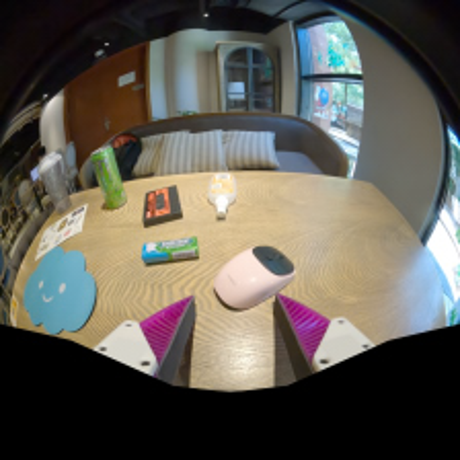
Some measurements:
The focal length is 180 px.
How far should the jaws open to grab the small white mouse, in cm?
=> roughly 6.1 centimeters
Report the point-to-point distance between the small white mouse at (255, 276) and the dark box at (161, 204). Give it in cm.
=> I get 24.4 centimeters.
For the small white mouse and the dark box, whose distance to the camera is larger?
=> The dark box is the farther one.
